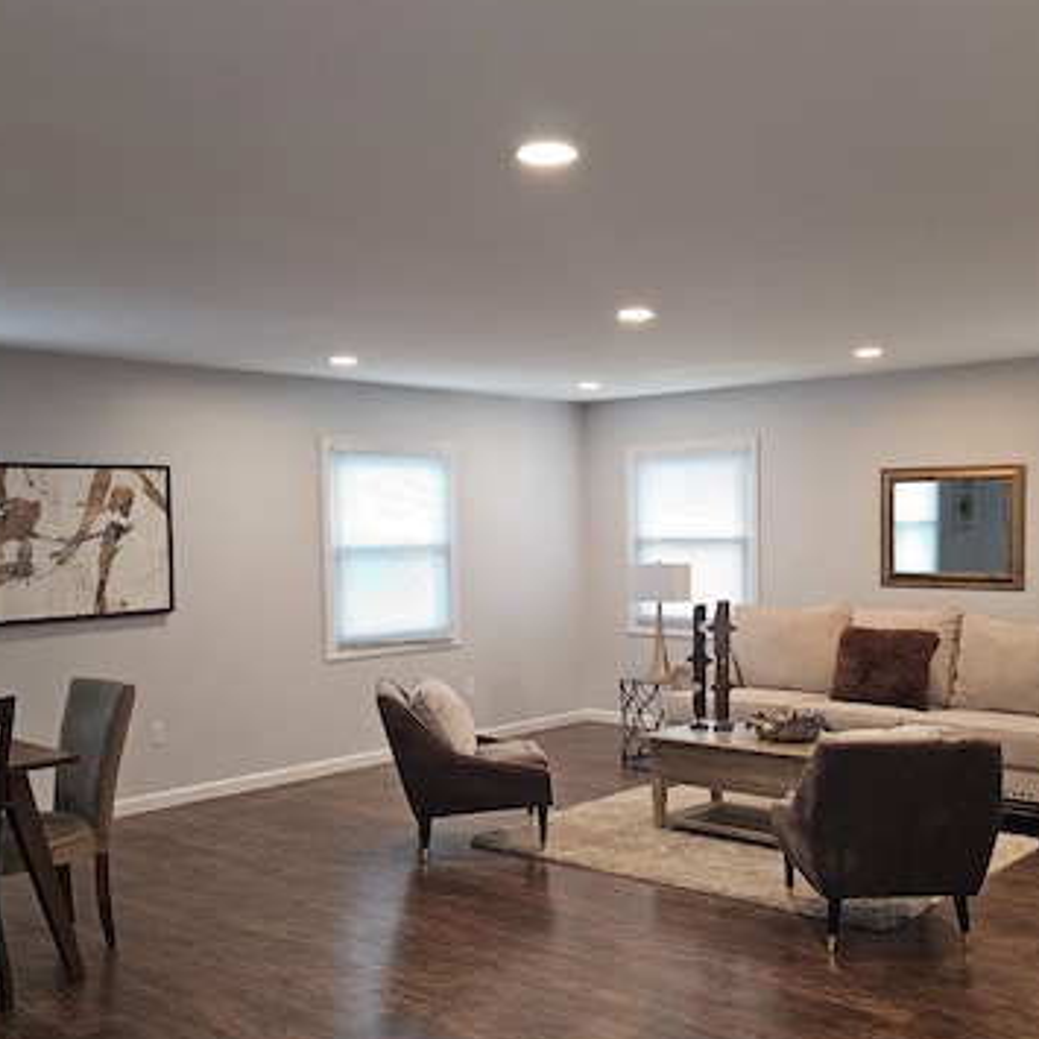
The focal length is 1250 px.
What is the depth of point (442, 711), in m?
5.559
